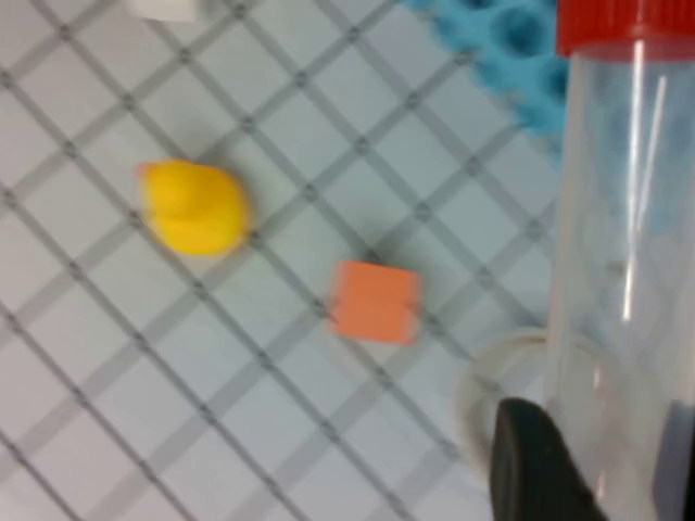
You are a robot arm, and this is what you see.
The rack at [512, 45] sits 35.1 centimeters from the camera.
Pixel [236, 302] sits 35.6 centimeters from the camera.
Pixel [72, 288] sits 34.9 centimeters from the camera.
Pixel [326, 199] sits 37.2 centimeters from the camera.
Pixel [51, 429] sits 33.7 centimeters from the camera.
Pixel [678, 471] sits 10.7 centimeters from the camera.
